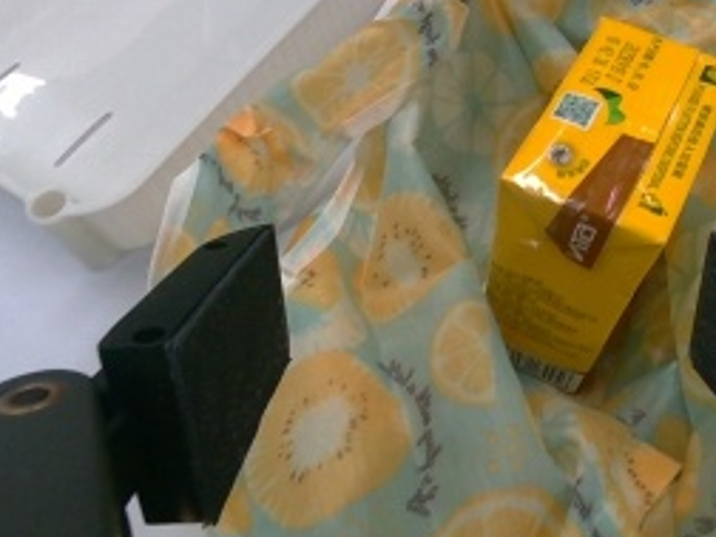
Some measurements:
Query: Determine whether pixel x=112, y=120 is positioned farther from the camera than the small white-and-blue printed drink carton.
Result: no small white-and-blue printed drink carton visible
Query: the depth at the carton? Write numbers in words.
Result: thirteen centimetres
